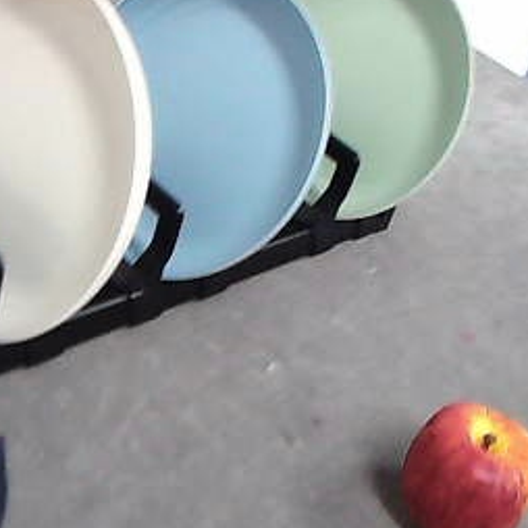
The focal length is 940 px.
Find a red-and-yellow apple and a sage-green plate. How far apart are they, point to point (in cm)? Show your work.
Red-and-yellow apple: pixel (472, 477), depth ≈ 47.5 cm
Sage-green plate: pixel (381, 75), depth ≈ 70.1 cm
Gap in the image plane ≈ 25.1 cm
Depth gap = 70.1 − 47.5 = 22.6 cm
Straight-line distance = √(gap in the image plane² + depth gap²) = √(25.1² + 22.6²) = 33.8 cm
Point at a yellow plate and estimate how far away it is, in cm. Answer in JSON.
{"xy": [13, 136], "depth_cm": 53.0}
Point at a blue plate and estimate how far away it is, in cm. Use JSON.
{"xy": [229, 115], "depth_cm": 58.9}
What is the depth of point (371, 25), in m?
0.705
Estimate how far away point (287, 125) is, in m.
0.567
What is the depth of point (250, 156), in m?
0.577
